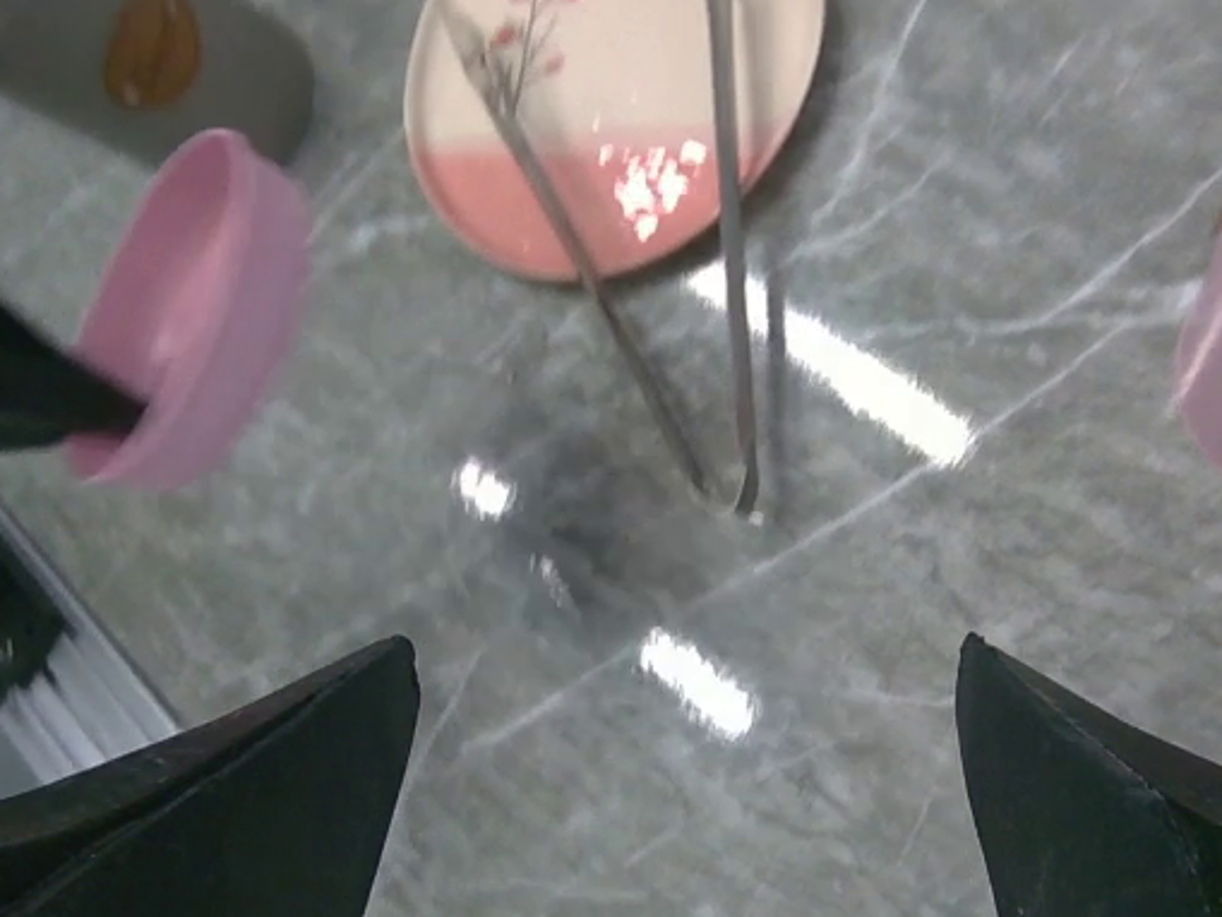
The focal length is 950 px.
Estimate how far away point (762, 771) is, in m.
0.38
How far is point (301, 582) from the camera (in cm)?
47.5
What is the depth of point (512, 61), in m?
0.44
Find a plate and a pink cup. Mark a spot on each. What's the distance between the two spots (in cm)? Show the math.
Plate: at (603, 51), depth ≈ 42.6 cm
Pink cup: at (241, 255), depth ≈ 25.1 cm
Gap in the image plane ≈ 16.5 cm
Depth gap = 42.6 − 25.1 = 17.5 cm
Distance = √(gap in the image plane² + depth gap²) = √(16.5² + 17.5²) = 24.1 cm
